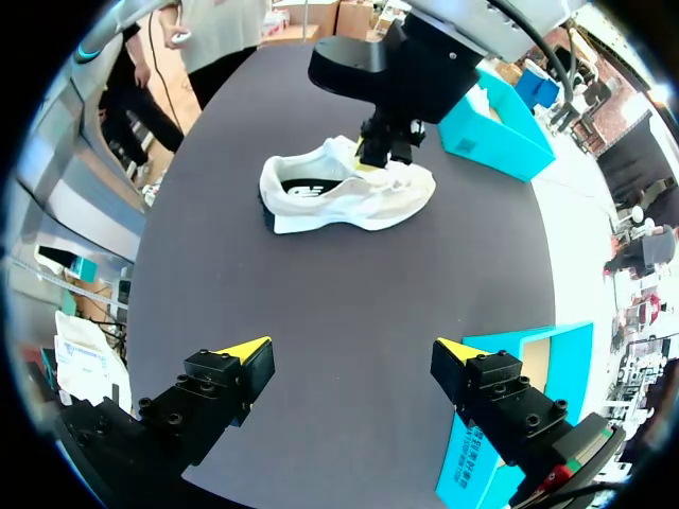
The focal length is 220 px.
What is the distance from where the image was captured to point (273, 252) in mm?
338

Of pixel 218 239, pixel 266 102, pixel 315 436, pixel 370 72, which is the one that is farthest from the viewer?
pixel 266 102

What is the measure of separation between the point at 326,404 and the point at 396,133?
356 mm

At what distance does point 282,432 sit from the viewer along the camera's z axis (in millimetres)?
264

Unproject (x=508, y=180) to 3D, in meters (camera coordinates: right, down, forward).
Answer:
(0.418, -0.217, 0.471)

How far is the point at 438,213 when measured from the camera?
1.313ft

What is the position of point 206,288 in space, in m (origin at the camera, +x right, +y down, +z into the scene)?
(-0.242, 0.046, 0.306)

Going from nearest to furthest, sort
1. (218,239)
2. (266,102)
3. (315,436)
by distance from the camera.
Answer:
(315,436) → (218,239) → (266,102)

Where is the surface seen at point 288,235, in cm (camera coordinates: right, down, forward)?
(-10.7, -4.0, 34.9)

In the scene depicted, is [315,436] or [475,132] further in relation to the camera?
[475,132]

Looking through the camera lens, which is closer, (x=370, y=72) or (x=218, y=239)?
(x=370, y=72)

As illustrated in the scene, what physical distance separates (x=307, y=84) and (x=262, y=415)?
2.485ft

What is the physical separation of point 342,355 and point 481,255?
319 millimetres

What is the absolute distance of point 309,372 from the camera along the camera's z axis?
0.299 m

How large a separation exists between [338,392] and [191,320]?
26.6cm

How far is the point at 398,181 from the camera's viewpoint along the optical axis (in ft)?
1.022

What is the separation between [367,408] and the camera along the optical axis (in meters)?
0.294

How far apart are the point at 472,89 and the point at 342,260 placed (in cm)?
58.9

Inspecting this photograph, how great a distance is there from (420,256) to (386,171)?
0.504ft

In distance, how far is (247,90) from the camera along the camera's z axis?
440 mm

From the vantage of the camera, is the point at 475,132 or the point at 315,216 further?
the point at 475,132

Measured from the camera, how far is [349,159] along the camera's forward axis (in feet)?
0.989

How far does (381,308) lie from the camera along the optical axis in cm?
33.9
